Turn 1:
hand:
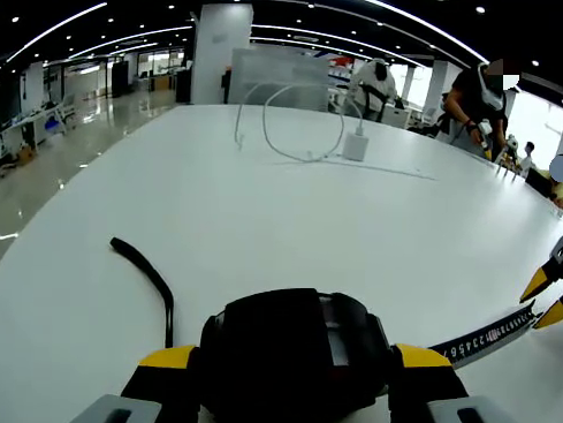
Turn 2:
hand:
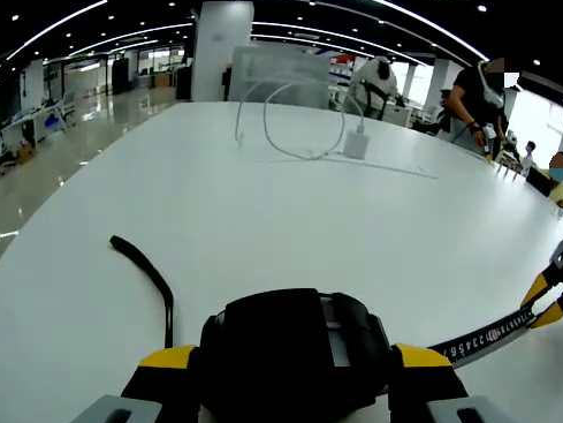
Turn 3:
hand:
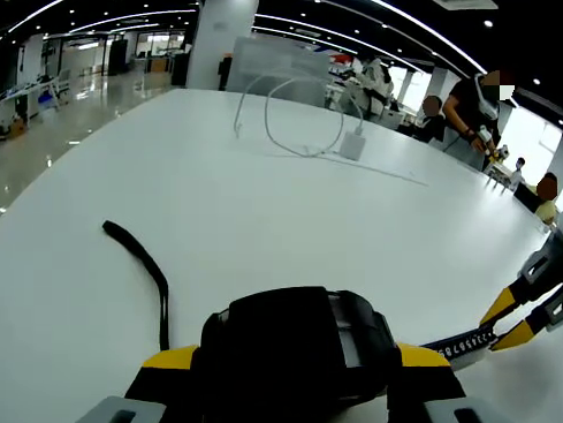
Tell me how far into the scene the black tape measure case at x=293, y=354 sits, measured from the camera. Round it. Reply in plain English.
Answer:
It's roughly 7 cm from the lens.
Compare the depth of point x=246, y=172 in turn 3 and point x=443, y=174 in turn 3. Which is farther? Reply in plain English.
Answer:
Point x=443, y=174 in turn 3 is further.
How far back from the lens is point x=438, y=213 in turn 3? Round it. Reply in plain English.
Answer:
Estimated at 40 cm.
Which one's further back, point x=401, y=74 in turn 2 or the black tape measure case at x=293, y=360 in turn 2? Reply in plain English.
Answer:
Point x=401, y=74 in turn 2 is farther.
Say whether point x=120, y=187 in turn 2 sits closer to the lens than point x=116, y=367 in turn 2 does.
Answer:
Nope.
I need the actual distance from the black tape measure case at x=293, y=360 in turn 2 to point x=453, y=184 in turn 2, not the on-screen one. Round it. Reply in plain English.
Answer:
Just about 61 cm.
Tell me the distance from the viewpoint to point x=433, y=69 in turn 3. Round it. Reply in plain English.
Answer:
That's 479 cm.
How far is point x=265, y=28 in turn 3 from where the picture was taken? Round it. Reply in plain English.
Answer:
524 cm.
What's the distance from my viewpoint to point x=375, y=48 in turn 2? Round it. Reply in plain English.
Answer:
529 cm.
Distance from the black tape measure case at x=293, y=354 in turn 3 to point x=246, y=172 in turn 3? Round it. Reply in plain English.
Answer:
I'd say 31 cm.
